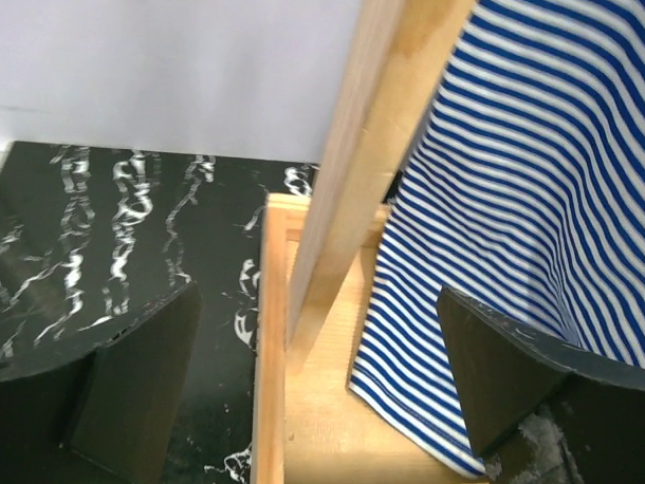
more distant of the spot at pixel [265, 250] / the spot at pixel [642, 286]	The spot at pixel [265, 250]
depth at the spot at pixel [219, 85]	36.8 cm
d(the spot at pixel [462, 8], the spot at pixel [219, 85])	30.9 cm
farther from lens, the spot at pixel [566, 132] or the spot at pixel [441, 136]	The spot at pixel [441, 136]
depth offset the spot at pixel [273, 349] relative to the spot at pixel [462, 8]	17.3 cm
